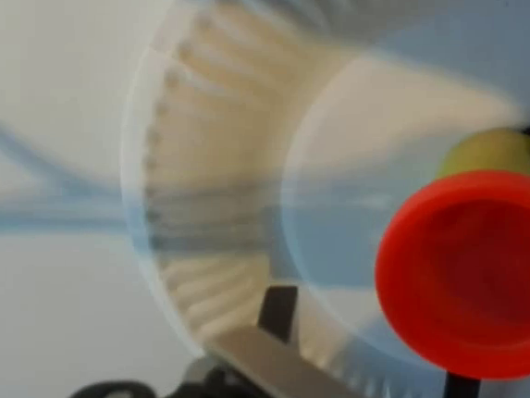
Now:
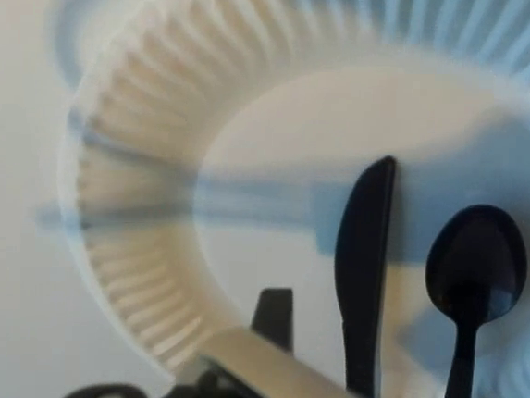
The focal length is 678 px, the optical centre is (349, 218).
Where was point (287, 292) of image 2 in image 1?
on the gripper
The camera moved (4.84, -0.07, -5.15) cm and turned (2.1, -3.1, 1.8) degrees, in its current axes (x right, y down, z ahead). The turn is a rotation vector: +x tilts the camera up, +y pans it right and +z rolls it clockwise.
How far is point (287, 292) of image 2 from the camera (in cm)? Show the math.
In image 1: it moves with the camera, so can't triangulate
Depth ≈ 14.9 cm
